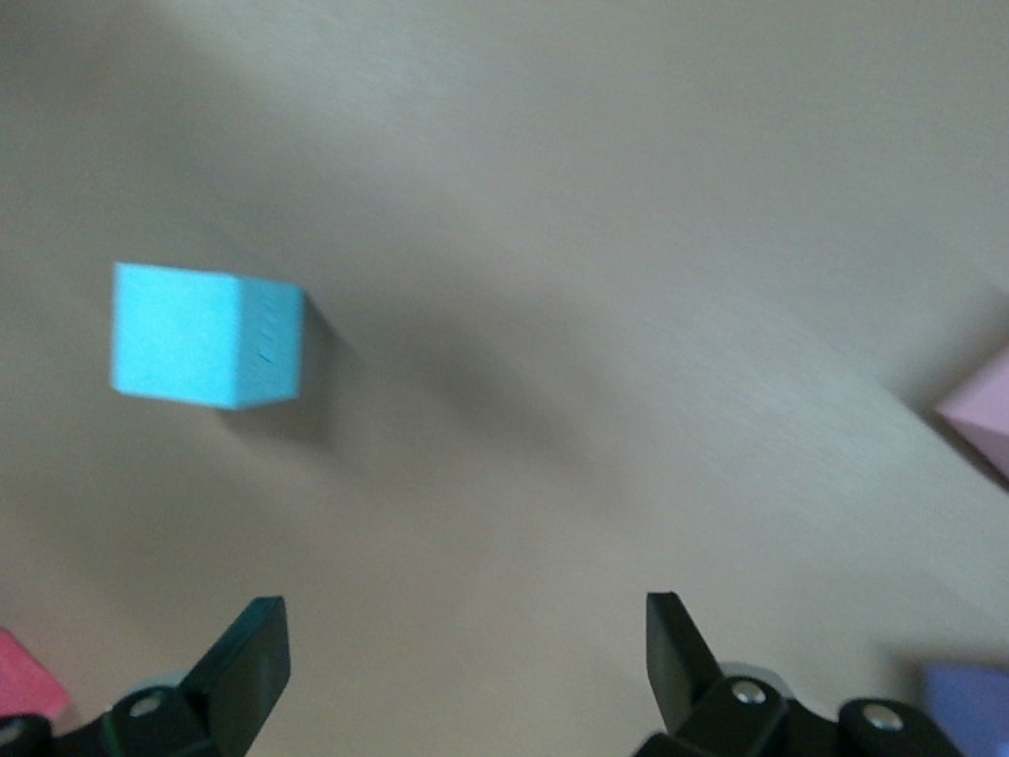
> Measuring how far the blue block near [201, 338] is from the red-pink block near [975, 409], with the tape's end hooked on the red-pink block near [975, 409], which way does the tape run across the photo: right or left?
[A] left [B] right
A
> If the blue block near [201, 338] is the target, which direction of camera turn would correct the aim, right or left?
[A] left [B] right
A
